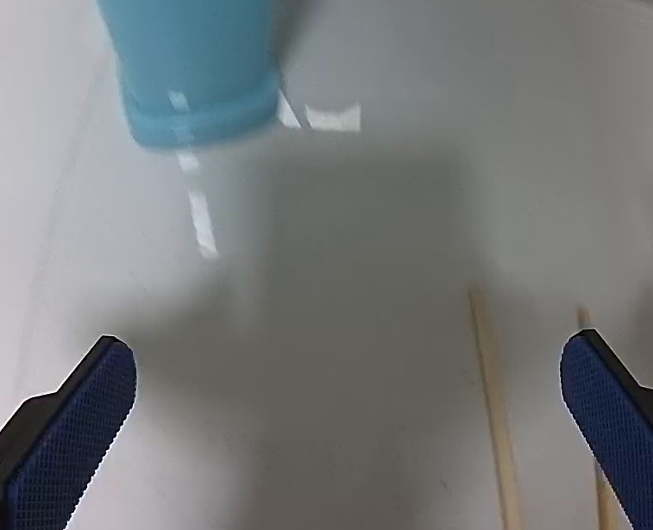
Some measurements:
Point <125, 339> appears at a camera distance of 0.202 metres.
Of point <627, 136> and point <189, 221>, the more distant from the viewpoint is point <627, 136>.
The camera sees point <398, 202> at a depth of 0.236 metres.
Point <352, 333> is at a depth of 0.212 metres.
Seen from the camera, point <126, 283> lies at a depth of 0.210 metres.
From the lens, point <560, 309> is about 0.224 metres away.
